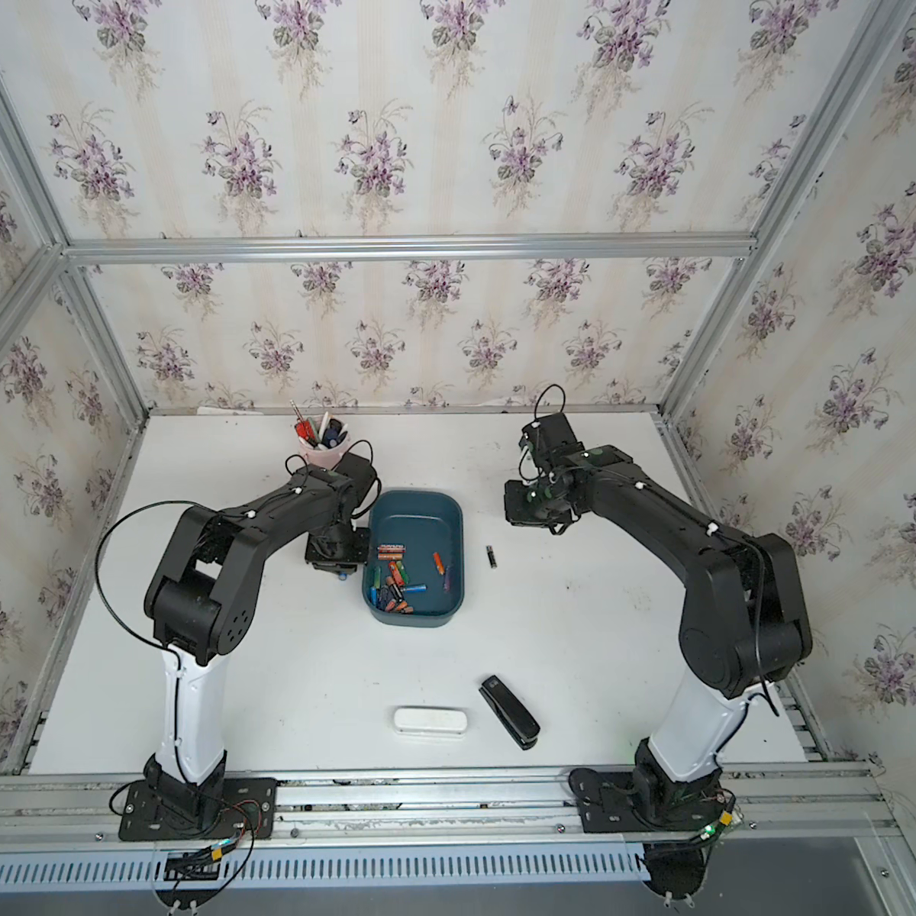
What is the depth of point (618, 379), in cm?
123.1
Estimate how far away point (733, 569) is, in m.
0.486
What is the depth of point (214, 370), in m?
1.192
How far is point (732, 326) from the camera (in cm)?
107.5
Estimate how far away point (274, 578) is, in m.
0.974
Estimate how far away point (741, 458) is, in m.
1.065
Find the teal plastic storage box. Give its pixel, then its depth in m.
(433, 557), 0.987 m
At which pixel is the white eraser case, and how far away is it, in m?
(433, 720), 0.790 m
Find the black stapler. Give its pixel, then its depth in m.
(509, 713), 0.793 m
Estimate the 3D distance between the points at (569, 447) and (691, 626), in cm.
29.1
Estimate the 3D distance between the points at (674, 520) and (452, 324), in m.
0.672
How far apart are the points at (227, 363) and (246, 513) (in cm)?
67.9
